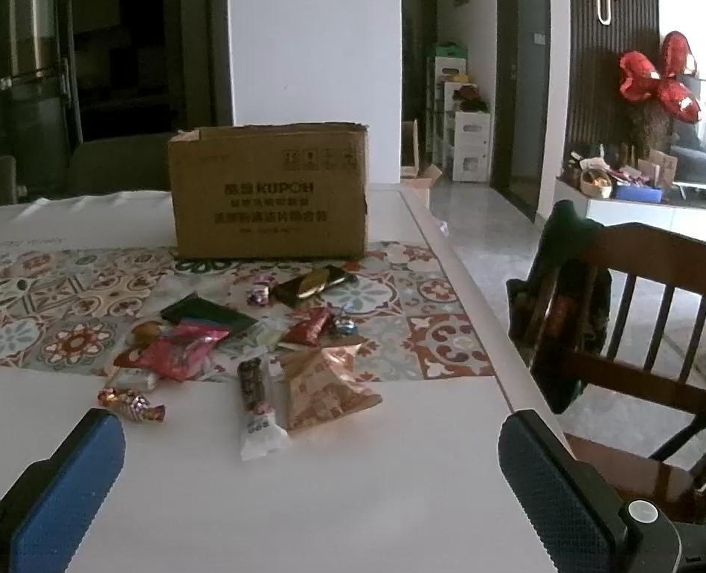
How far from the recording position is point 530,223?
9.419ft

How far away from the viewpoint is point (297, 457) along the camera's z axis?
284 mm

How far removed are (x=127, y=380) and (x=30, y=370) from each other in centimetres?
11.4

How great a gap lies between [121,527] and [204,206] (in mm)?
378

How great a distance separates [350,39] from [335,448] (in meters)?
1.46

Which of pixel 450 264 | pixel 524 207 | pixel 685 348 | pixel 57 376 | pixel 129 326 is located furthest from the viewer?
pixel 524 207

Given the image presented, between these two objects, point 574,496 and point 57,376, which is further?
point 57,376

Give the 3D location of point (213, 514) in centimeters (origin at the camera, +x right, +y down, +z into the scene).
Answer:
(-8.0, 13.6, 23.8)

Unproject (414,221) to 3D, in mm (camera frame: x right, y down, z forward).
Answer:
(94, -98, 685)

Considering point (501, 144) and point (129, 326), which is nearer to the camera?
point (129, 326)

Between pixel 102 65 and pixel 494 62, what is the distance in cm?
289.7

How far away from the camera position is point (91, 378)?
338 millimetres

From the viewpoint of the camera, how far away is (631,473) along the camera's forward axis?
0.50 meters

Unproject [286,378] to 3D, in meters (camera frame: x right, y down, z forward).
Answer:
(-0.051, 0.071, 0.345)

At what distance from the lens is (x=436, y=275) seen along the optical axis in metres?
0.53

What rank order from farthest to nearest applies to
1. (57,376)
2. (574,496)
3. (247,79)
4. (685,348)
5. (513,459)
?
1. (685,348)
2. (247,79)
3. (57,376)
4. (513,459)
5. (574,496)

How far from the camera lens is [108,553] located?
202mm

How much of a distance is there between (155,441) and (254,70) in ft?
4.71

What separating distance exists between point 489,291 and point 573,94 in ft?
4.20

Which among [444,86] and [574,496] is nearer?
[574,496]

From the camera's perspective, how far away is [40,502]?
0.06 m

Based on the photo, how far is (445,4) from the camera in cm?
391.4

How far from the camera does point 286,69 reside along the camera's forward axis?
4.711 feet
